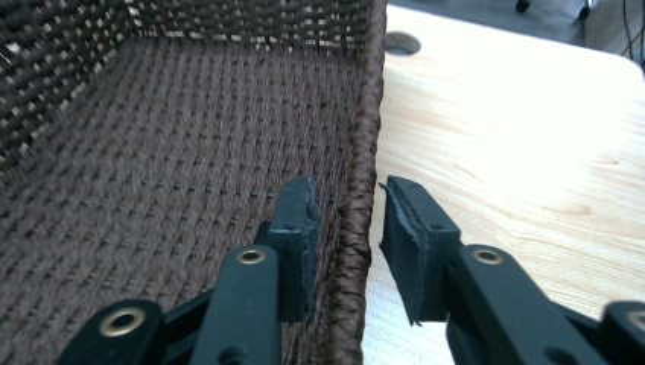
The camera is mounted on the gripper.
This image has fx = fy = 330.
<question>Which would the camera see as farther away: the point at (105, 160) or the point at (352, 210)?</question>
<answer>The point at (105, 160), it's more distant.</answer>
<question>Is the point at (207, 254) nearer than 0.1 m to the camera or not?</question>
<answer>No.</answer>
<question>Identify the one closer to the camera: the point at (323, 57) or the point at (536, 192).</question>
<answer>The point at (536, 192) is nearer the lens.</answer>
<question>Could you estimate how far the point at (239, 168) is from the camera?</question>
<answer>Its depth is about 0.23 m.</answer>
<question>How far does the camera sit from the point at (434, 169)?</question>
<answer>Its depth is about 0.26 m.</answer>
